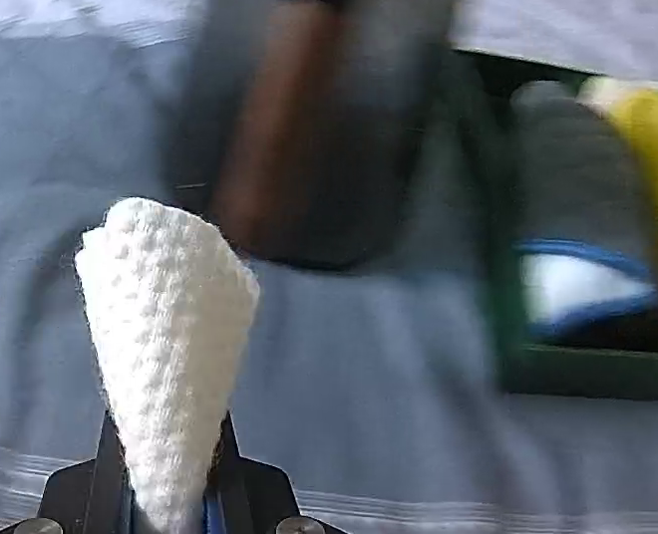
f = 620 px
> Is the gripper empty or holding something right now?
It is holding a white, textured, knitted-looking item between its jaws.
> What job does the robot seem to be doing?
Picking up and moving a fabric item
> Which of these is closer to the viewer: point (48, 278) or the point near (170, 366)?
point near (170, 366)
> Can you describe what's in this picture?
A black gripper holds a white textured fabric item above a grey-blue cloth, with a blurry dark object with a brown strip behind it and a green box holding grey, yellow, blue and white items on the right.
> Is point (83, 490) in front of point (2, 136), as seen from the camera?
yep
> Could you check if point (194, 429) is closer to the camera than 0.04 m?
nope
